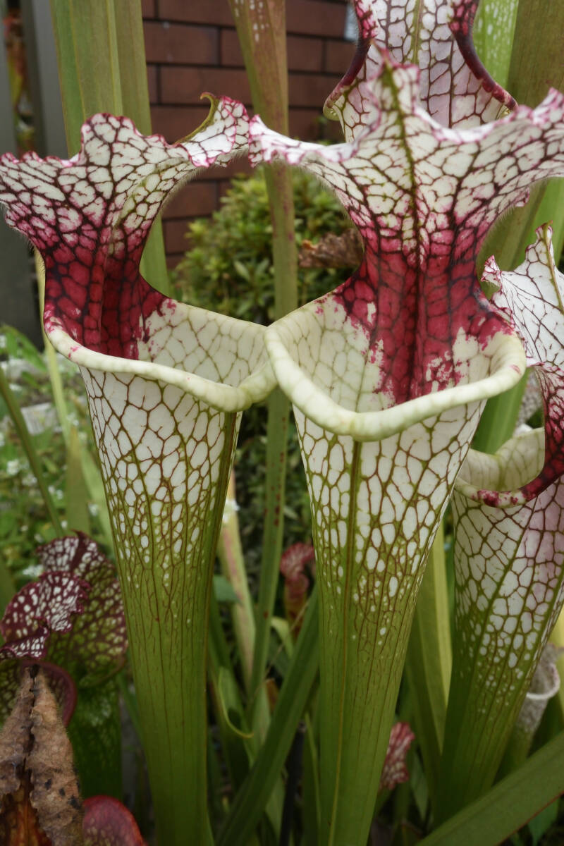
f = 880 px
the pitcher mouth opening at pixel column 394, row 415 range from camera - 253 millimeters
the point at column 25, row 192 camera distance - 289 millimeters
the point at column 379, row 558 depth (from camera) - 283 millimeters
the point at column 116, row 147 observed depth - 284 millimeters
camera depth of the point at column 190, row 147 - 287 millimeters
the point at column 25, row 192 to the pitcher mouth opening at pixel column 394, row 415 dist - 142 millimeters
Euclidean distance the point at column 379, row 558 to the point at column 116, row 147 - 157 millimeters
